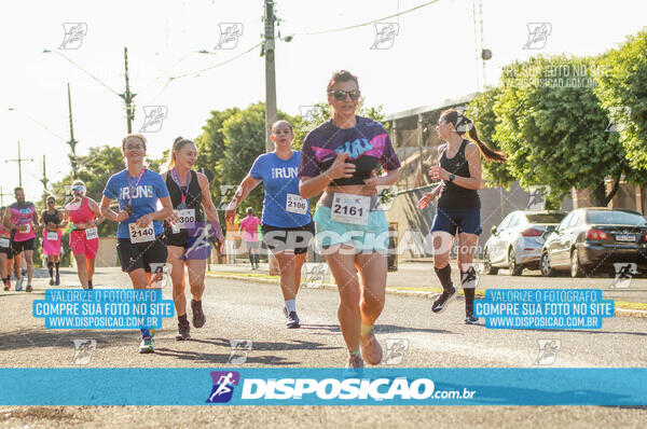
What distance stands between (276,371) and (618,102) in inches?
754

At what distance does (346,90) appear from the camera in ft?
17.6

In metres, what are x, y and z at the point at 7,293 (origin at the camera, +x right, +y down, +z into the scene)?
(-6.89, 1.73, 18.50)

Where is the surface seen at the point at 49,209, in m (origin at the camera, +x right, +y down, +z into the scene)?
(-6.15, -0.11, 19.03)

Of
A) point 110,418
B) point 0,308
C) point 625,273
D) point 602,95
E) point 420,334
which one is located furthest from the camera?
point 602,95

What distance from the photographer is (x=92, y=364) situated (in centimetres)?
692

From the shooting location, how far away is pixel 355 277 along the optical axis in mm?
5320

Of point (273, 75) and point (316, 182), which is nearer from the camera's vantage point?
point (316, 182)

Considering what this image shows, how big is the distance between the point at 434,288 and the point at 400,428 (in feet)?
34.2

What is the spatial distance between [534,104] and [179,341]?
2270 cm

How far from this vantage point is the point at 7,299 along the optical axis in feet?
54.2

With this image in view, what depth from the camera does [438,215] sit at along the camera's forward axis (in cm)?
898

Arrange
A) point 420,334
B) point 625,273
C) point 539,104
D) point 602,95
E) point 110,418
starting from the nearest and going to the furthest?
point 110,418, point 420,334, point 625,273, point 602,95, point 539,104

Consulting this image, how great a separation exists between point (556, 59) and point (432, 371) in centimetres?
2576

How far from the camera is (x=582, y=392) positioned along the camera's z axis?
16.0 feet

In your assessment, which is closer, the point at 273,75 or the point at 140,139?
the point at 140,139

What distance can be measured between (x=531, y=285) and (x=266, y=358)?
31.4 feet

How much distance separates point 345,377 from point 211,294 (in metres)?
10.6

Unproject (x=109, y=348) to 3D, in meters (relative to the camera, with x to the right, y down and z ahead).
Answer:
(-2.04, 1.28, 8.11)

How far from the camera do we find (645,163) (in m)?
22.4

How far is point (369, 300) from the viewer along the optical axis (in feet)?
17.8

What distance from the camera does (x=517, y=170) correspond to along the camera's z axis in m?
29.7

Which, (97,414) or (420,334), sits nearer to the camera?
(97,414)
